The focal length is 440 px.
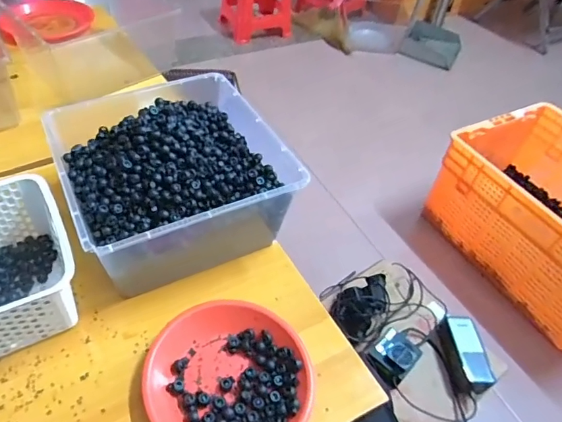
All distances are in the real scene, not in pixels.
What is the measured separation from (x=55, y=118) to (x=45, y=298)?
11.58 inches

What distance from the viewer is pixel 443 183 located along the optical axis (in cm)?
134.6

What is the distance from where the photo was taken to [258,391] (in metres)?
0.524

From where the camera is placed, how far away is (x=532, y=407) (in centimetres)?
109.5

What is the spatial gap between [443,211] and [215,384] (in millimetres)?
1045

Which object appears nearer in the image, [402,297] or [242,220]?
[242,220]

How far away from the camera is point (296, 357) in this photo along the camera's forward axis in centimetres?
54.4

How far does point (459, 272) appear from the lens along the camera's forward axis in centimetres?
142.4

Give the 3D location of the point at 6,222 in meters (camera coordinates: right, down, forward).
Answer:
(-0.395, 0.016, 0.594)

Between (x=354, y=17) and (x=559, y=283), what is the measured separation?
1929 mm

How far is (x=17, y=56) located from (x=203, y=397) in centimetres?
85.1

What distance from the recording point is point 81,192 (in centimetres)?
59.0

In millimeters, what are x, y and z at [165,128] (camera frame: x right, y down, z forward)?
(-170, -120, 626)

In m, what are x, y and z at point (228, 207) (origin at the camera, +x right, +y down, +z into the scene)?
(-0.068, -0.005, 0.545)

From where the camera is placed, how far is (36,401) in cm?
48.8

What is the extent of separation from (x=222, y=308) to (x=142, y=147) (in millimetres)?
247

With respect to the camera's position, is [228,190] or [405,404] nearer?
[228,190]

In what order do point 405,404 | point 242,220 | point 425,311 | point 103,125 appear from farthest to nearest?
point 425,311 → point 405,404 → point 103,125 → point 242,220

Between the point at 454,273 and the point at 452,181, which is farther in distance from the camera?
the point at 454,273

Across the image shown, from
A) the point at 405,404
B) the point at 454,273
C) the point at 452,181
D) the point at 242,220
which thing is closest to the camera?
the point at 242,220

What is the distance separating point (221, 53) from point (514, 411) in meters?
1.826

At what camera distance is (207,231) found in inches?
22.79

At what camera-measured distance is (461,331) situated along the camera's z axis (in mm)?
890
